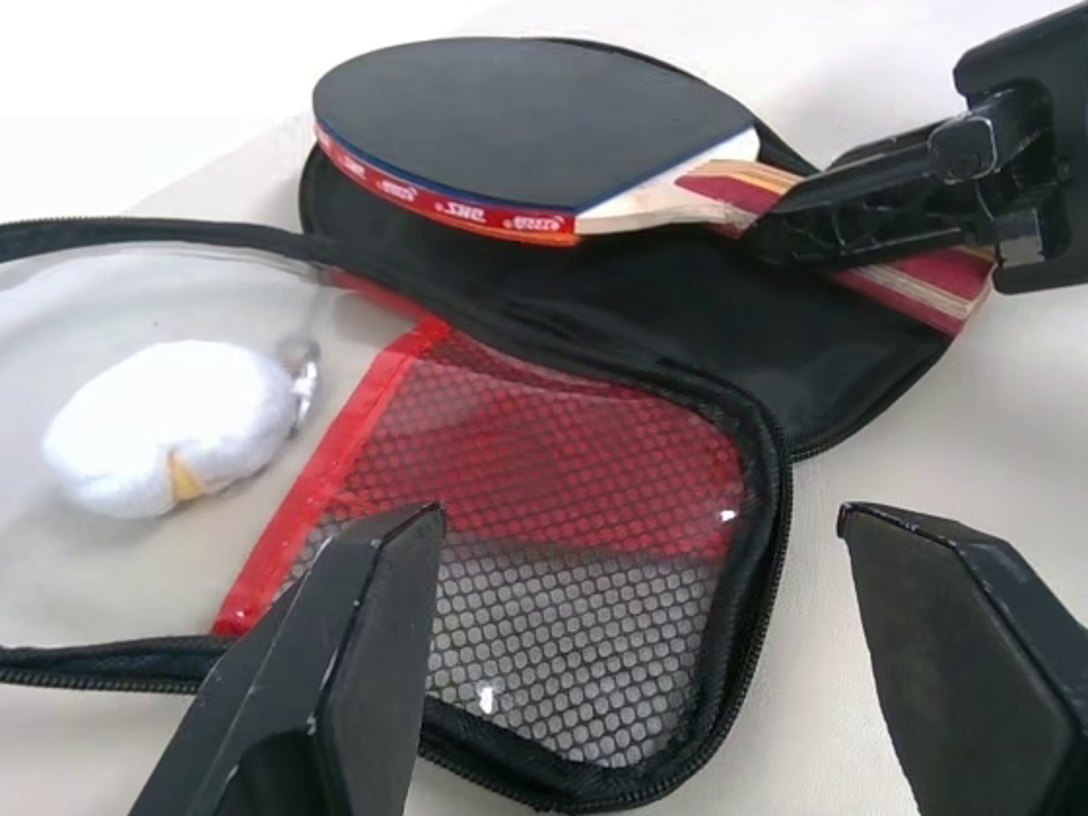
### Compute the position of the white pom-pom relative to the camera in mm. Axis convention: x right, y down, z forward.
(-102, -11, 197)

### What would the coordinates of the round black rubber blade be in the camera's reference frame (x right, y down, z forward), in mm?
(-26, -119, 265)

